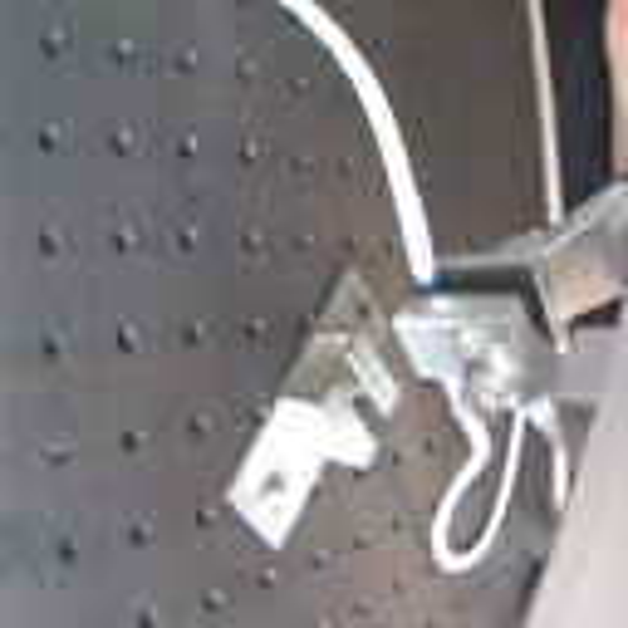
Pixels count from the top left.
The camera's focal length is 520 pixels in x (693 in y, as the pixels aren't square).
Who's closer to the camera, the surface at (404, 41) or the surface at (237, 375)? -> The surface at (237, 375).
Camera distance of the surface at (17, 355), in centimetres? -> 14.0 cm.
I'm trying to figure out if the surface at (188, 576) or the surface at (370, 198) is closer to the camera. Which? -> The surface at (188, 576).
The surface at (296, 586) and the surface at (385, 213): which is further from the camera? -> The surface at (385, 213).
